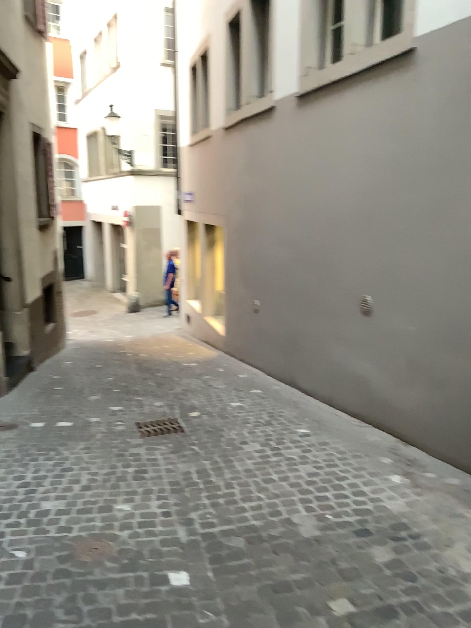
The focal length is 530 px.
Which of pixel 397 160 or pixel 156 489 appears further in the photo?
pixel 397 160

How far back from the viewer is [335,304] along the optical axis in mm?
4754

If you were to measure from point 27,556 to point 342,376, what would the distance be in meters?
3.00

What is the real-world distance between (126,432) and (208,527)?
1.71 meters

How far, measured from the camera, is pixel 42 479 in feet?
11.0

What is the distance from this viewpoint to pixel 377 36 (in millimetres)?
3906

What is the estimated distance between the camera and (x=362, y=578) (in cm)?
227

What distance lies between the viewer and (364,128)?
4.10m

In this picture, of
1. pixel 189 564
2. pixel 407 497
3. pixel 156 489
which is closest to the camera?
pixel 189 564

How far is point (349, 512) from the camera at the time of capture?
113 inches

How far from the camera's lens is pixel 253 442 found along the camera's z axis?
13.1ft

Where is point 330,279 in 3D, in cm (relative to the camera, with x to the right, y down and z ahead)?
(86, -31, 480)

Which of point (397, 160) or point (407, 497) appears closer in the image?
point (407, 497)

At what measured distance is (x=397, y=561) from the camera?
2.38 meters

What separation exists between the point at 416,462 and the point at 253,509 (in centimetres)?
124

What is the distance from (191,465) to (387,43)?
325 centimetres

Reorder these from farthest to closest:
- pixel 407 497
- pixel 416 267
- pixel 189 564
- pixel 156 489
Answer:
pixel 416 267 → pixel 156 489 → pixel 407 497 → pixel 189 564

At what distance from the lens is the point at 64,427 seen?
4.40 m

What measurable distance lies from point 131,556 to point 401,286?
252 centimetres

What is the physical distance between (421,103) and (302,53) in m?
1.90

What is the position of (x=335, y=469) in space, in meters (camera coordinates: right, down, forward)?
(0.64, 1.00, 3.43)

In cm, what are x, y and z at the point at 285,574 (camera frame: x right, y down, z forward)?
(22, 114, 234)

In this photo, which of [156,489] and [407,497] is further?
[156,489]
